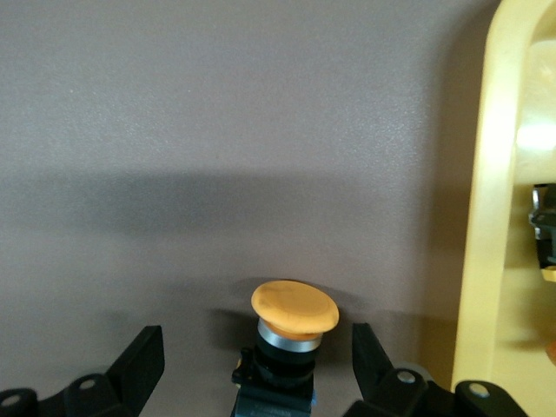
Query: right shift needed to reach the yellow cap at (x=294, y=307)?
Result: yes
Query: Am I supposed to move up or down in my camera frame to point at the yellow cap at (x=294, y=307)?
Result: up
